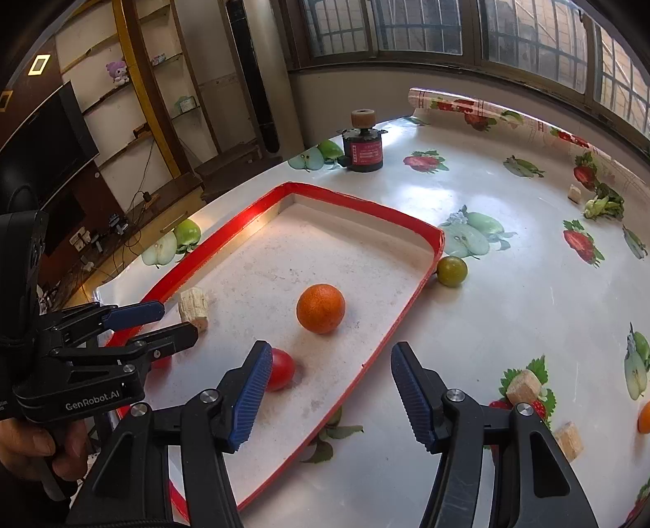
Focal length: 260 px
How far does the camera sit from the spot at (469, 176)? About 31.8 cm
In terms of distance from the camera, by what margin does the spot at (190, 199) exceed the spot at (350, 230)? About 125.9 cm
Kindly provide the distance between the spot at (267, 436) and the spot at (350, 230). About 20.9 cm
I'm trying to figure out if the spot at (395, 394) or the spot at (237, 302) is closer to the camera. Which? The spot at (395, 394)
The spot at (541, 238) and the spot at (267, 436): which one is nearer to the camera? The spot at (267, 436)
